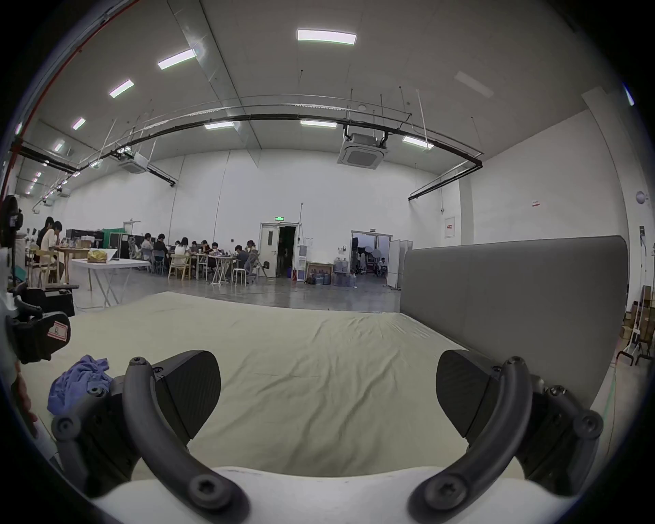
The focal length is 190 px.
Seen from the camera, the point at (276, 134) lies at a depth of 6.14 m.
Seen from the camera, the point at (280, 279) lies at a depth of 7.30 m.
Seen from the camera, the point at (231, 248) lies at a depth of 7.14 m.
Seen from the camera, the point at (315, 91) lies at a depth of 3.83 m.
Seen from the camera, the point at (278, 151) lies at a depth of 7.22 m.
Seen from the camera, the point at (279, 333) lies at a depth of 0.86 m.
